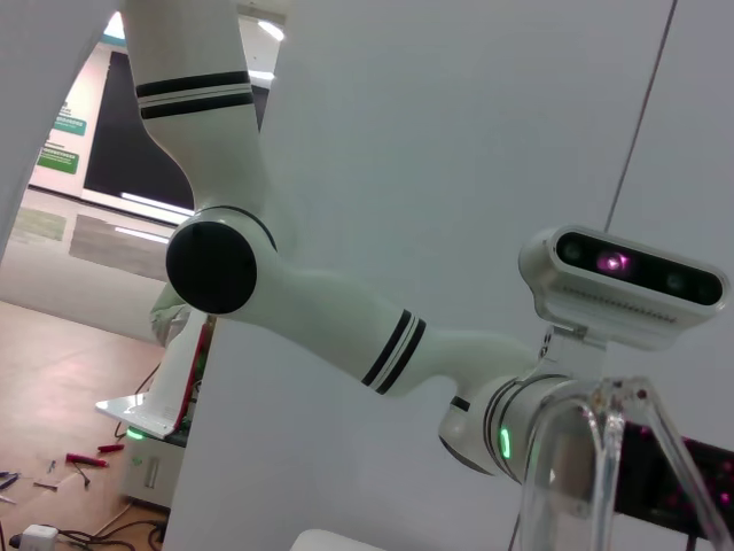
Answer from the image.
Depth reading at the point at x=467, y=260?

70.4 centimeters

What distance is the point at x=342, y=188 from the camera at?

71.6 centimeters

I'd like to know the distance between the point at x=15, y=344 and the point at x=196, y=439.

212.9 centimeters

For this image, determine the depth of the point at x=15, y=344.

258.3 centimeters

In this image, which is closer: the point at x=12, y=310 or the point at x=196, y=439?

The point at x=196, y=439

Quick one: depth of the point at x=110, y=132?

321.1 centimeters

